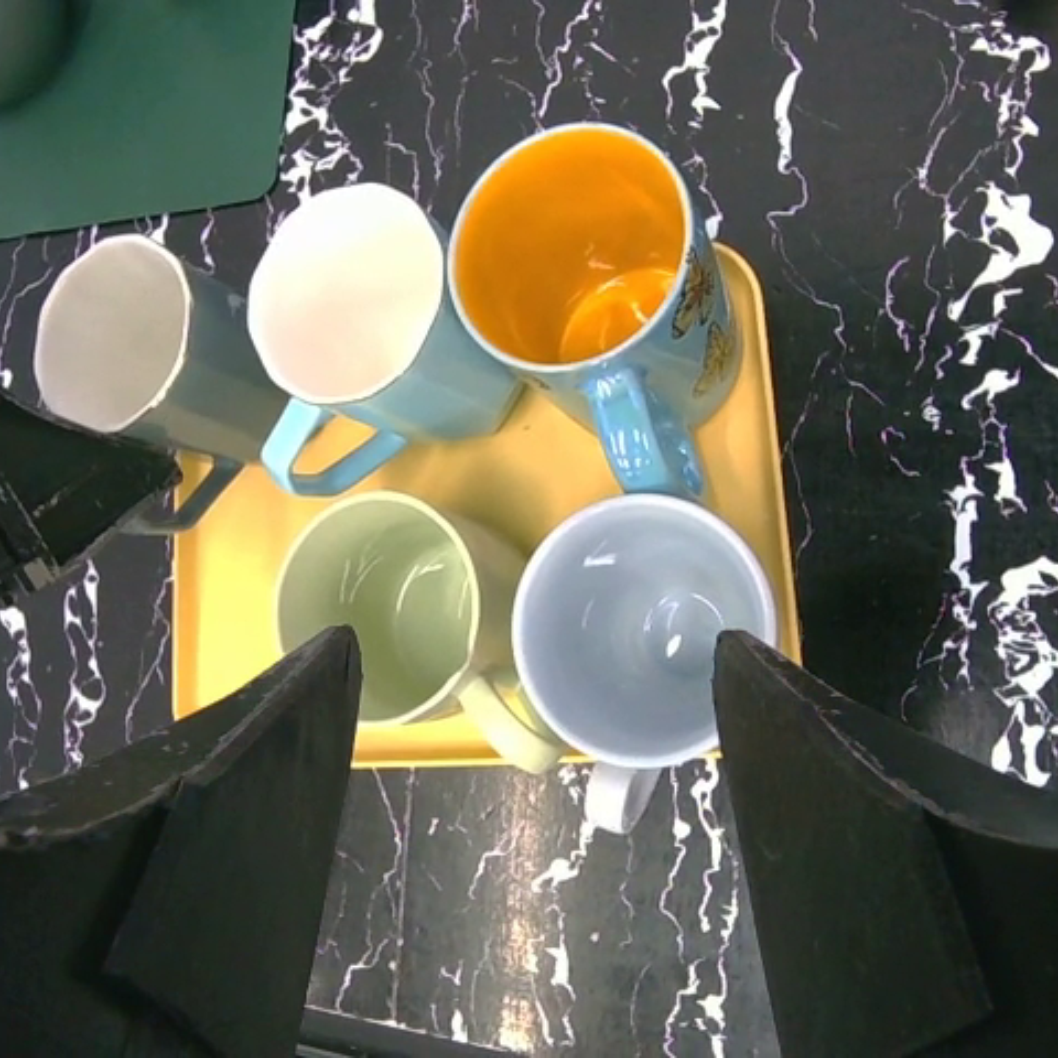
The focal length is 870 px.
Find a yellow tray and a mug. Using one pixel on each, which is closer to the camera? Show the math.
Yellow tray: at (519, 479), depth ~ 39.9 cm
Mug: at (583, 263), depth ~ 36.1 cm
Comparison: 36.1 < 39.9
Closer: mug
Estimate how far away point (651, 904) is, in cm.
35.7
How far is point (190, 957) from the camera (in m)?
0.080
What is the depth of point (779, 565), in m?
0.353
